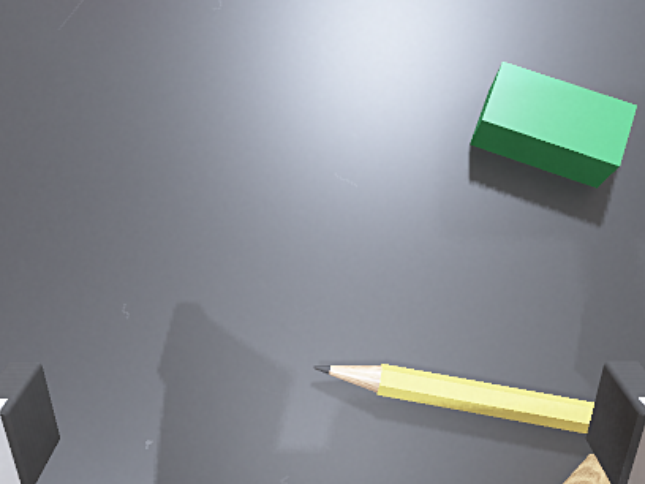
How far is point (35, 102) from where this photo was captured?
0.631 ft

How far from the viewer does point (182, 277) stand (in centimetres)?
17.5

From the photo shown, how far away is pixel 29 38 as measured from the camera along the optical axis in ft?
0.656

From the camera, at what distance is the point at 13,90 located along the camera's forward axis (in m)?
0.193

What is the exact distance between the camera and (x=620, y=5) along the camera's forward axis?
208 millimetres

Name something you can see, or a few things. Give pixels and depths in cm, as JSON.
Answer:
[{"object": "pencil", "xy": [468, 396], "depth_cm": 15.8}]

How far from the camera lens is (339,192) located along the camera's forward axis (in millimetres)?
184

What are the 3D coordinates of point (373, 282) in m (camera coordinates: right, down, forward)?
(0.014, 0.011, 0.175)

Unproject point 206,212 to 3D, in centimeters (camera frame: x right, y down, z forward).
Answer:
(-3.3, -0.8, 18.1)

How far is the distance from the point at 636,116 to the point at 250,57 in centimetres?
11.8

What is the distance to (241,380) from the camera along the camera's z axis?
165 millimetres

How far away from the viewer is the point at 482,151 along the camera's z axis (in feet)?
0.623

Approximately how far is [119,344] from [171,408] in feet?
0.076

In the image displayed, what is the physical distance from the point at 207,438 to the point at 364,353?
4.7cm
